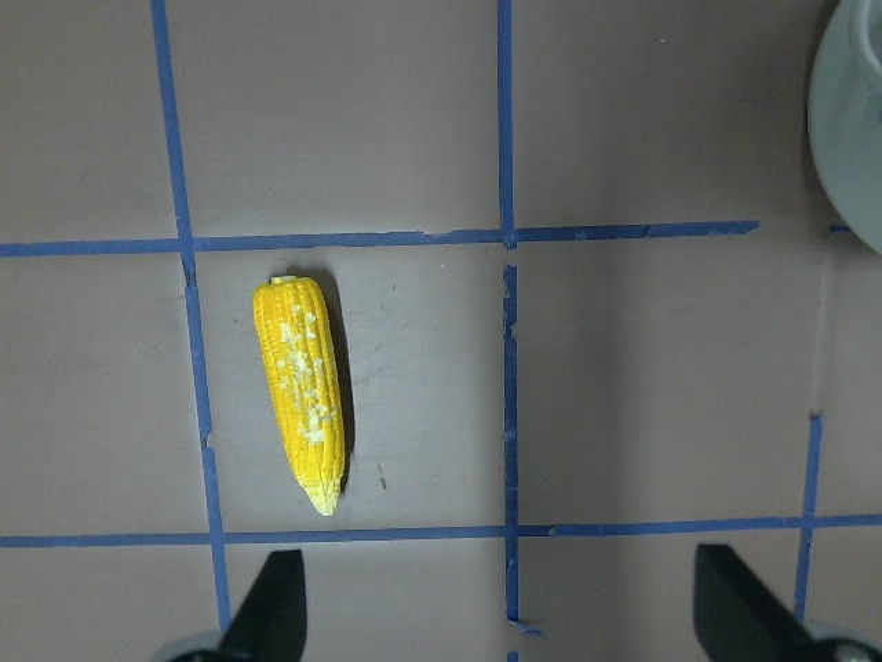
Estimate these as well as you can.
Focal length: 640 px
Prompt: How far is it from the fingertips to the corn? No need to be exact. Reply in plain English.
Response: It measures 0.32 m.

